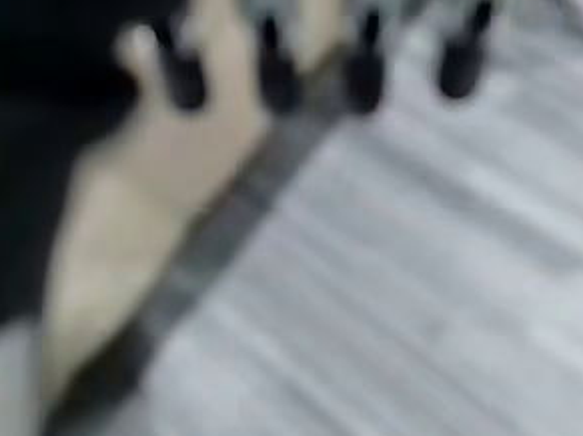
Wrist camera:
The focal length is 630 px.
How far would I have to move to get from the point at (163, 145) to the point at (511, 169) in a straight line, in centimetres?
38.1
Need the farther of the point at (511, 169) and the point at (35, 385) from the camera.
point at (511, 169)
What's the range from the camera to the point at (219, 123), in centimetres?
63.6
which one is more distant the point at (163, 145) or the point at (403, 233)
point at (403, 233)
